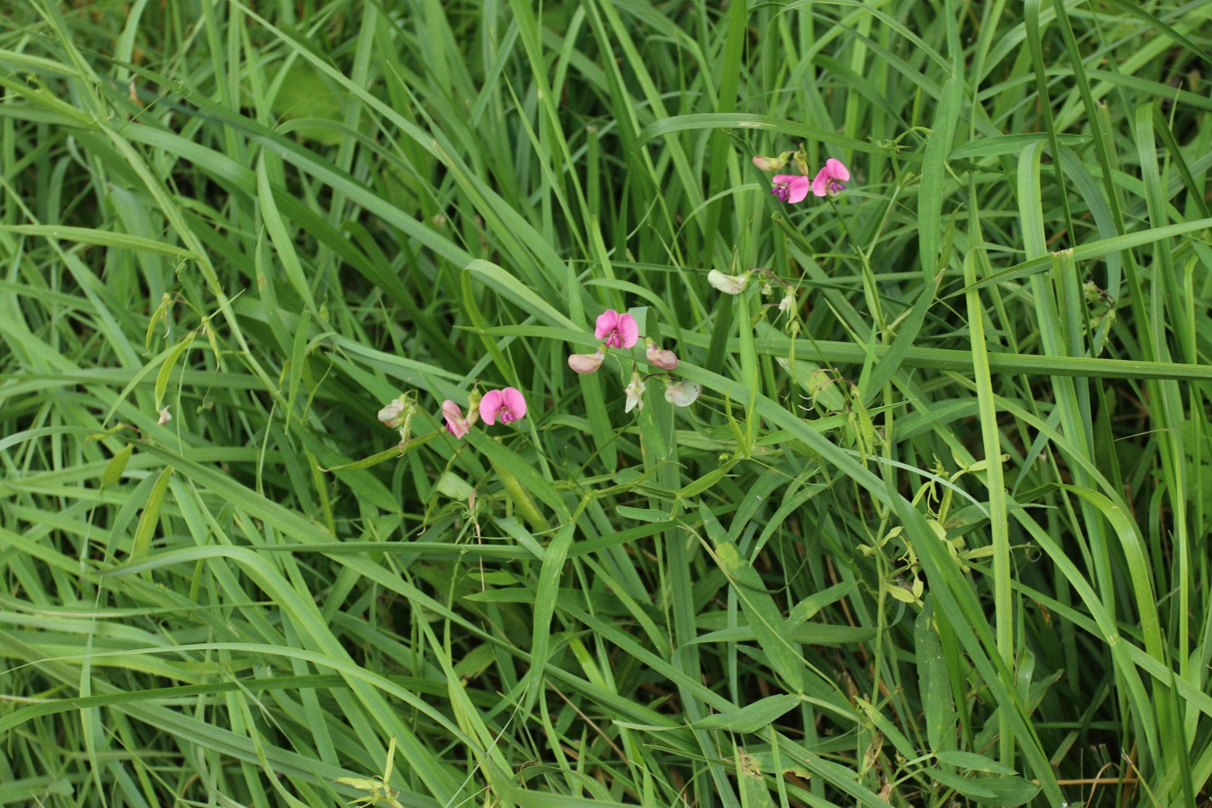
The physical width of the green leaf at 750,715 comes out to 1.0 centimeters.
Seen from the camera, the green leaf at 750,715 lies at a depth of 44.0 centimeters.
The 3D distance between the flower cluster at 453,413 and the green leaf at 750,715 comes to 15.9 centimeters.
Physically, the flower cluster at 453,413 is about 5.7 centimeters in length.
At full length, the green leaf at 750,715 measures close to 4.1 centimeters.
